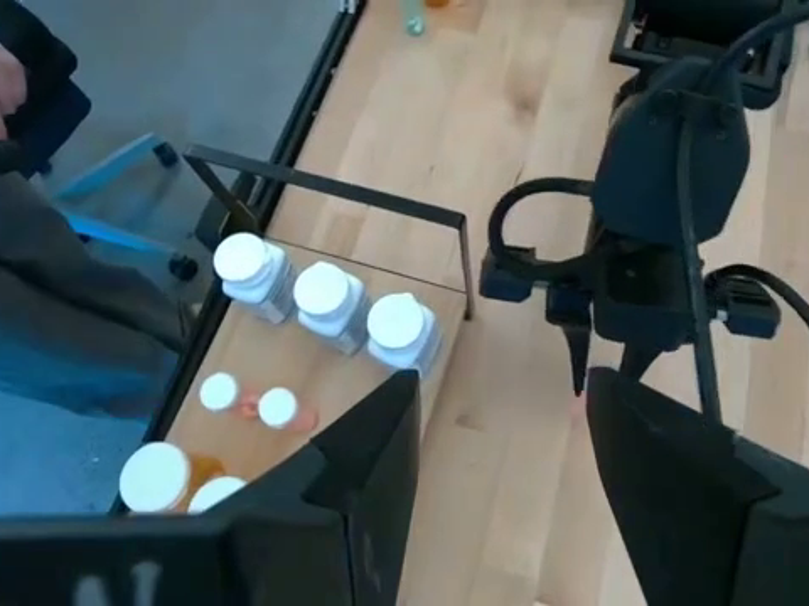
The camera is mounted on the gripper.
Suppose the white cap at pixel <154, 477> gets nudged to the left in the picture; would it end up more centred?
no
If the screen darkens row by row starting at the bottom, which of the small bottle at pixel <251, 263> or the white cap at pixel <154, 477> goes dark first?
the white cap
